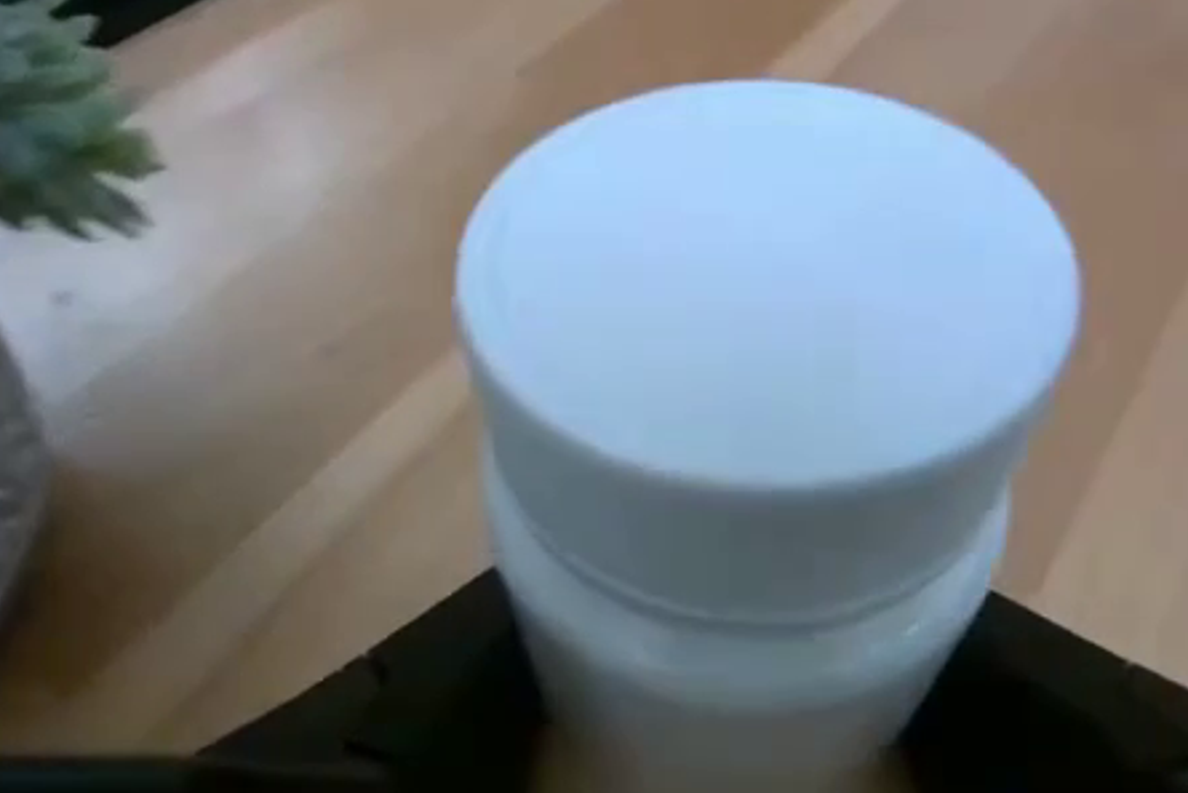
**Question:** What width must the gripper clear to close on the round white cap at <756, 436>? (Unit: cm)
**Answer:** Close to 3.4cm.

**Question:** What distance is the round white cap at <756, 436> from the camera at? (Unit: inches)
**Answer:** Maybe 1.8in.

